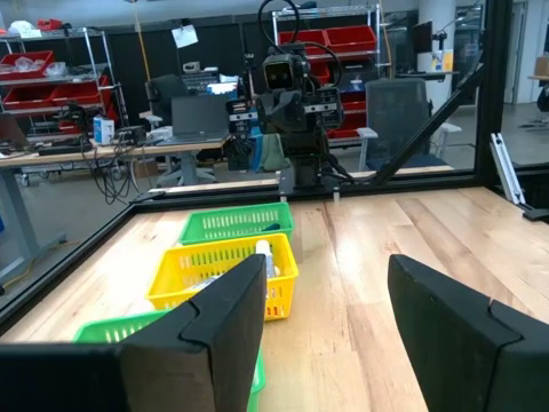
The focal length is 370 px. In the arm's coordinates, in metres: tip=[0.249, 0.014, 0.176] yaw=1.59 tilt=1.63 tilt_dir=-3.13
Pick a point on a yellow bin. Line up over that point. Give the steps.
Yellow bin: pixel (195, 262)
Where the gripper would land: below the picture
Error right in the picture ≈ -0.147 m
Error up in the picture ≈ 0.324 m
Picture right, in the arm's axes = (cos(yaw), sin(yaw)) = (cos(1.59), sin(1.59)) = (-0.019, 1.000)
Picture up, in the arm's axes = (-sin(yaw), cos(yaw)) = (-1.000, -0.019)
Move = error right × picture right + error up × picture up = -0.147 × (-0.019, 1.000) + 0.324 × (-1.000, -0.019) = (-0.321, -0.153) m
Target = tip + move = (0.249, 0.014) + (-0.321, -0.153) = (-0.072, -0.139) m
Distance to move = √((-0.321)² + (-0.153)²) = 0.356 m
Lined up to begin with (within 0.02 m)? 0.356 ≥ 0.02, so no
